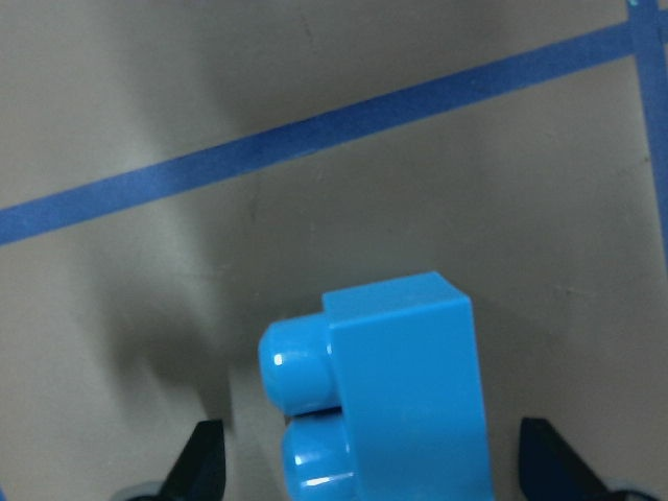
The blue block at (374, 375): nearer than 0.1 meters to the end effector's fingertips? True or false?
true

